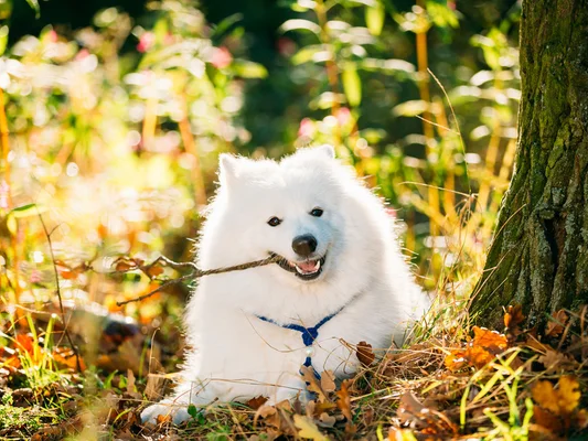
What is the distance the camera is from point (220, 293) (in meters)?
2.89

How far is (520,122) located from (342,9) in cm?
586

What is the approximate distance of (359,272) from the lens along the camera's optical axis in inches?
112

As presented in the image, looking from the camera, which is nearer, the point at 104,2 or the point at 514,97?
the point at 514,97

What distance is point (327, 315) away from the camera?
9.16ft

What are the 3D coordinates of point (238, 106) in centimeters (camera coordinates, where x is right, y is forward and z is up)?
(-69, 859, 142)

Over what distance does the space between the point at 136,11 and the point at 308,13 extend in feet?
11.1

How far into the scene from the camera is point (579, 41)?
238 centimetres

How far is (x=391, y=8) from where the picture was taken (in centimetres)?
424

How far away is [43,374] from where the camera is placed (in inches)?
128

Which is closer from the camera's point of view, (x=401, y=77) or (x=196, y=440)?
(x=196, y=440)

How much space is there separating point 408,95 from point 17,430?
5.86 m

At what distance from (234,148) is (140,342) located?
343 cm

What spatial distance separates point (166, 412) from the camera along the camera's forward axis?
287 cm

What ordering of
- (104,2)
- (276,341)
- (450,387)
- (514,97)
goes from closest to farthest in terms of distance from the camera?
(450,387) < (276,341) < (514,97) < (104,2)

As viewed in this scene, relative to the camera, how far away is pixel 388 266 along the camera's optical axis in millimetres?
3006

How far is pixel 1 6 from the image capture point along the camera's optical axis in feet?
13.5

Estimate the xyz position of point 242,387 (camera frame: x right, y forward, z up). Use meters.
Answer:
(-0.21, 2.80, -0.68)

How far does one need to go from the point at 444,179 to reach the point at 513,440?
3114 mm

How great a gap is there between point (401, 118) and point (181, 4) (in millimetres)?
3505

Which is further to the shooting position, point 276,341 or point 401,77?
point 401,77

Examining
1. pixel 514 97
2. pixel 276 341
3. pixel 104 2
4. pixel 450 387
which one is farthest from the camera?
pixel 104 2

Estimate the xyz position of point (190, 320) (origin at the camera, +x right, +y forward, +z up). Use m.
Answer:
(-0.48, 3.19, -0.46)
